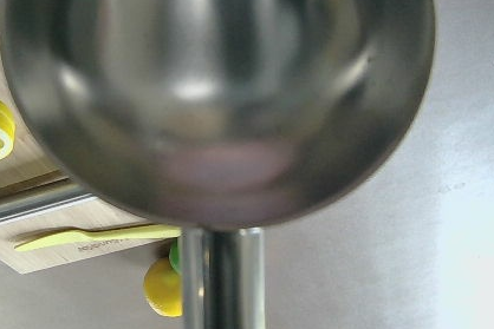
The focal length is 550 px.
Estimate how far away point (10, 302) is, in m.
0.720
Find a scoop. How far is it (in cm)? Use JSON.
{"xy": [216, 4], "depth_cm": 10.9}
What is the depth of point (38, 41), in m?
0.120
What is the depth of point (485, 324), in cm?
93.2
